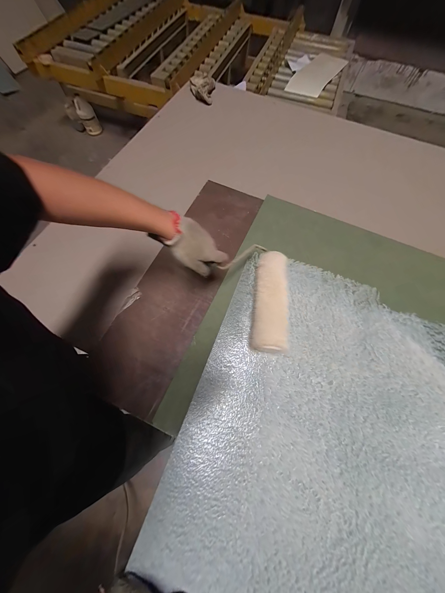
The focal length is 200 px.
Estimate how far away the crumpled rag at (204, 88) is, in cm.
84.2
